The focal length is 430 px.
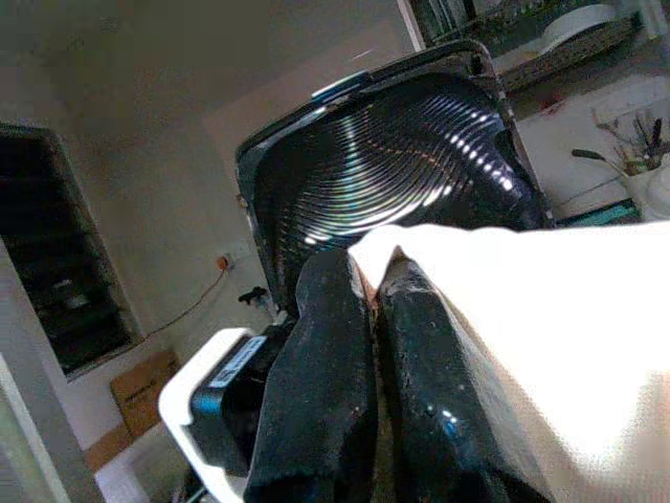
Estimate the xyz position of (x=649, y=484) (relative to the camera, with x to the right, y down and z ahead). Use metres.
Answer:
(0.053, 0.040, 0.070)

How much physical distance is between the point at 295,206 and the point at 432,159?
0.26m

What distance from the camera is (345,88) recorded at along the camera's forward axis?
2.367 feet

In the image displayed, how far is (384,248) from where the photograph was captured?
9.2 centimetres

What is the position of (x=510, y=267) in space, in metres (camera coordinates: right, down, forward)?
(0.038, 0.005, 0.091)

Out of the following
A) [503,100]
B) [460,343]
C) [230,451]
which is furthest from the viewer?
[503,100]

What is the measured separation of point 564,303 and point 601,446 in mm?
27

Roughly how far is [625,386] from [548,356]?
1.3cm

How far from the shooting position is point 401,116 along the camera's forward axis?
0.70 metres

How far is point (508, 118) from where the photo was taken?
663mm

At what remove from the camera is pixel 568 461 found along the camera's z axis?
0.07 metres

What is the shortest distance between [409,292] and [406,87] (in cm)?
68.8

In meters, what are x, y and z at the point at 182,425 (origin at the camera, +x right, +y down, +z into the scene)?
(-0.049, 0.058, 0.136)

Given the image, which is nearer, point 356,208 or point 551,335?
point 551,335

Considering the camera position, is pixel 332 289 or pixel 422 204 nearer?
pixel 332 289

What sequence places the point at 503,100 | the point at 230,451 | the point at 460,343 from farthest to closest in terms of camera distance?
1. the point at 503,100
2. the point at 230,451
3. the point at 460,343

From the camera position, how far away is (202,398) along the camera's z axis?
0.446 feet

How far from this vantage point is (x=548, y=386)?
3.09 inches

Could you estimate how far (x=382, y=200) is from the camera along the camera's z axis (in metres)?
0.72

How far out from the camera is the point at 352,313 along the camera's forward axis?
7.0cm

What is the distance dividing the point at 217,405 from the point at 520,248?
3.98 inches

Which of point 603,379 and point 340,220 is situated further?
point 340,220
